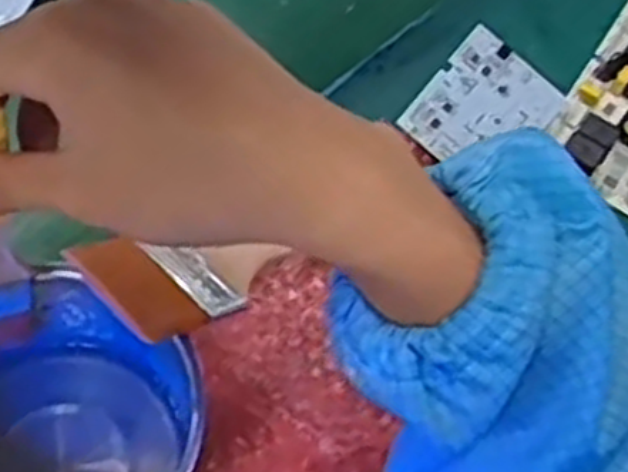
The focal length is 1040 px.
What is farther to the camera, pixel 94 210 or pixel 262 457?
pixel 262 457

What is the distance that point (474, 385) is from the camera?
31.7 cm

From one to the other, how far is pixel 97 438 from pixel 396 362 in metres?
0.176

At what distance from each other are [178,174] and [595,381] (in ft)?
0.476

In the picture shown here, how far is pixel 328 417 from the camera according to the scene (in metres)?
0.437

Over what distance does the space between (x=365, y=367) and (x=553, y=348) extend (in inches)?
2.34

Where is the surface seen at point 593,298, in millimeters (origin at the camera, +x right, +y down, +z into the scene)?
(87, 20, 324)

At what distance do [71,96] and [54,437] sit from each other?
0.196m

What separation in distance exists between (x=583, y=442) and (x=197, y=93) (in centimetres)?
16.1

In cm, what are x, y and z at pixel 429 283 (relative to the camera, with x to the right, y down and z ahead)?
(3.4, 1.4, 30.8)

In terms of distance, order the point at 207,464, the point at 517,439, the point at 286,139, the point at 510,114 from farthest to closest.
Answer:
1. the point at 510,114
2. the point at 207,464
3. the point at 517,439
4. the point at 286,139

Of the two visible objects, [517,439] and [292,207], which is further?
[517,439]

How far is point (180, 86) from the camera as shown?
286mm

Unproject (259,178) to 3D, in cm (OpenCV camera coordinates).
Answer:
(-1.5, -1.6, 28.9)

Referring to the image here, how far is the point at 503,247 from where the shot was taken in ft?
1.037

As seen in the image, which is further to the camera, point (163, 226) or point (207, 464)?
point (207, 464)

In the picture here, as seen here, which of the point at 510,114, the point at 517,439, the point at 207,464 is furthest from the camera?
the point at 510,114

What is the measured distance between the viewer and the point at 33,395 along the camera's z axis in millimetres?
442

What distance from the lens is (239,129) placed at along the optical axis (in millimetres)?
287

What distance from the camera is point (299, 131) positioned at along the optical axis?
0.957 feet

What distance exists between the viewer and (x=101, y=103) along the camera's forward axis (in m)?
0.290

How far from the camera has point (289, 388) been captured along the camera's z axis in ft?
1.456

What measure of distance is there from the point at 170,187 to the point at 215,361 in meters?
0.168
